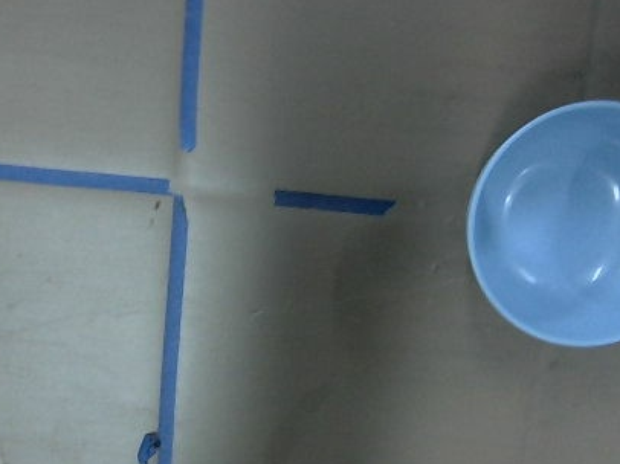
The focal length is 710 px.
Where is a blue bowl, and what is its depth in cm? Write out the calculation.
Pixel: (590, 219)
Opposite edges: (590, 101), (590, 345)
Size in the image = 345 - 101 = 244 px
Actual size ≈ 13.7 cm
Depth = focal length · actual size / size in the image = 710 · 13.7 / 244 = 39.9 cm
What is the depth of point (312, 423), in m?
0.46
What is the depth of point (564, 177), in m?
0.43
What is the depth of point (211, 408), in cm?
45.7
